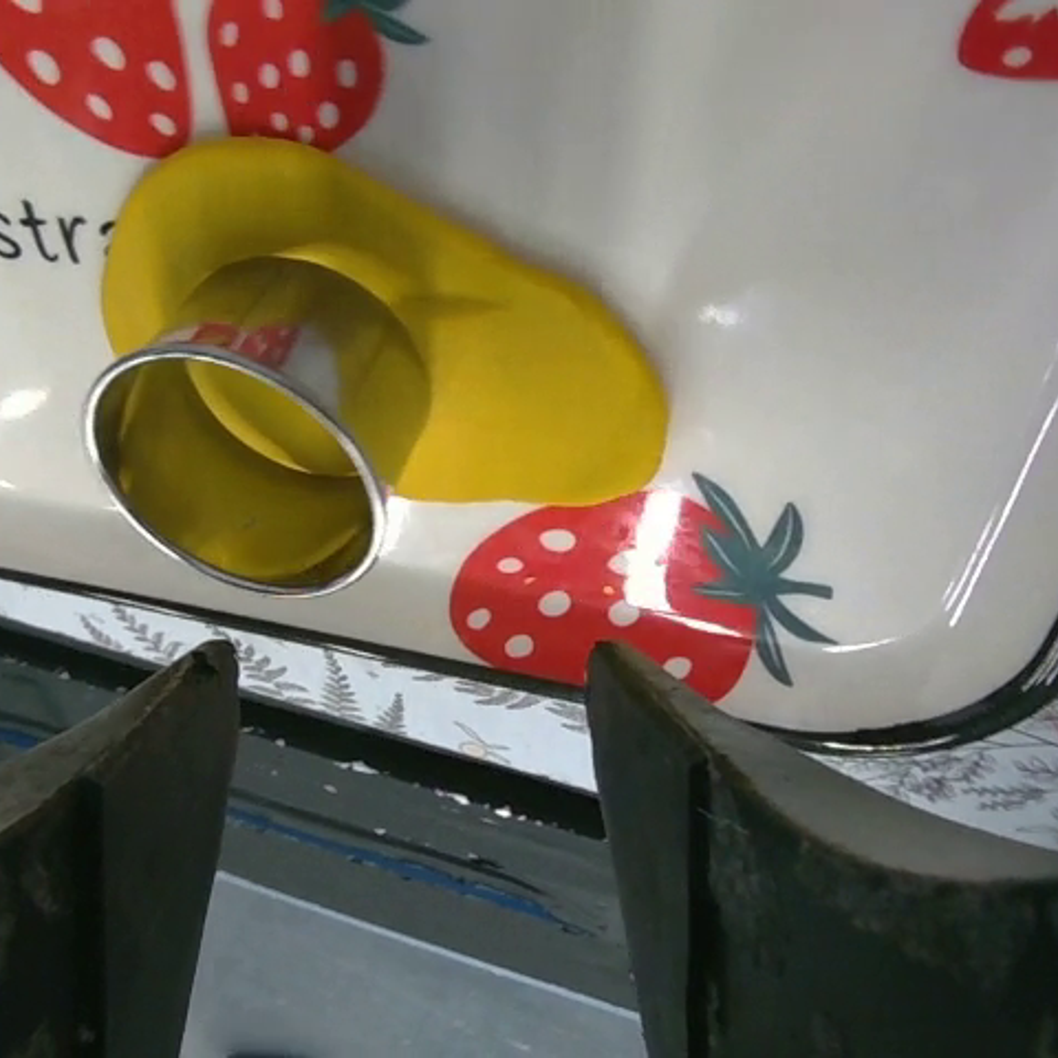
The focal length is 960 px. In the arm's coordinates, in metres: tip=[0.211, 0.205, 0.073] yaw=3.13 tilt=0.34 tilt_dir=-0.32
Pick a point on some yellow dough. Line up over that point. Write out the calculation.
Yellow dough: at (547, 402)
Going straight down, the gripper lands at: (515, 419)
Error right in the picture ≈ 0.006 m
Error up in the picture ≈ 0.006 m
Picture right, in the arm's axes = (cos(yaw), sin(yaw)) = (cos(3.13), sin(3.13)) = (-1.000, 0.012)
Picture up, in the arm's axes = (-sin(yaw), cos(yaw)) = (-0.012, -1.000)
Move = error right × picture right + error up × picture up = 0.006 × (-1.000, 0.012) + 0.006 × (-0.012, -1.000) = (-0.006, -0.006) m
Target = tip + move = (0.211, 0.205) + (-0.006, -0.006) = (0.205, 0.199) m
Distance to move = √((-0.006)² + (-0.006)²) = 0.008 m
Lined up already (within 0.02 m)? 0.008 < 0.02, so yes
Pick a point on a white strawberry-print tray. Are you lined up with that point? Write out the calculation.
White strawberry-print tray: at (918, 214)
Going straight down, the gripper lands at: (515, 419)
Error right in the picture ≈ 0.059 m
Error up in the picture ≈ 0.051 m
Picture right, in the arm's axes = (cos(yaw), sin(yaw)) = (cos(3.13), sin(3.13)) = (-1.000, 0.012)
Picture up, in the arm's axes = (-sin(yaw), cos(yaw)) = (-0.012, -1.000)
Move = error right × picture right + error up × picture up = 0.059 × (-1.000, 0.012) + 0.051 × (-0.012, -1.000) = (-0.060, -0.050) m
Target = tip + move = (0.211, 0.205) + (-0.060, -0.050) = (0.151, 0.155) m
Distance to move = √((-0.060)² + (-0.050)²) = 0.078 m
Lined up (within 0.02 m)? 0.078 ≥ 0.02, so no
